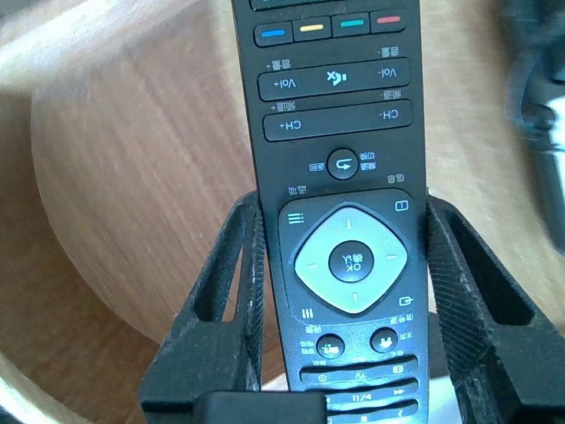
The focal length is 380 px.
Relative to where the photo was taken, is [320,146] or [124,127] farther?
[124,127]

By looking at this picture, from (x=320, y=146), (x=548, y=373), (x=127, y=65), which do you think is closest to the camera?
(x=548, y=373)

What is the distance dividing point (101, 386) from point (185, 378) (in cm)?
22.0

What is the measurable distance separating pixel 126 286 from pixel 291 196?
246mm

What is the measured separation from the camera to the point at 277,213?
0.113 m

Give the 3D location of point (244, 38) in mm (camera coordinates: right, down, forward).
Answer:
(-11, -47, 104)

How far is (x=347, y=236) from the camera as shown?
4.30 inches

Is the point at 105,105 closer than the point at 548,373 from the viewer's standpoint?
No

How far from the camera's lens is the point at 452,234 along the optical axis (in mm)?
97

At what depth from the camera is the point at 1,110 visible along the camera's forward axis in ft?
0.868

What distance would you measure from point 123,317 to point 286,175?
0.258m

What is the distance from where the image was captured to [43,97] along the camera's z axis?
11.35 inches

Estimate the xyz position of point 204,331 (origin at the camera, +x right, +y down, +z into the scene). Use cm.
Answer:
(-1.6, 2.4, 7.7)

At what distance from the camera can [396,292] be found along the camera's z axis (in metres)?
0.113

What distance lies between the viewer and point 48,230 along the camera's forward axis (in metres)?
0.294

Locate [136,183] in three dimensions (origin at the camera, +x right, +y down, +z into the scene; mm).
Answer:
(-113, -22, 302)

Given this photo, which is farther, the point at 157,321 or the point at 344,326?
the point at 157,321

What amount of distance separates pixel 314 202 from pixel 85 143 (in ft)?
0.822

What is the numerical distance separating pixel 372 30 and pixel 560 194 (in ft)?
0.518

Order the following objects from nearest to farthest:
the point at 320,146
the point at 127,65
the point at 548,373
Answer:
the point at 548,373 < the point at 320,146 < the point at 127,65

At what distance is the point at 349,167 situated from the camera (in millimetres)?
109

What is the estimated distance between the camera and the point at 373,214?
0.109m

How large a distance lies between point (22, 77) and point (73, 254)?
130mm
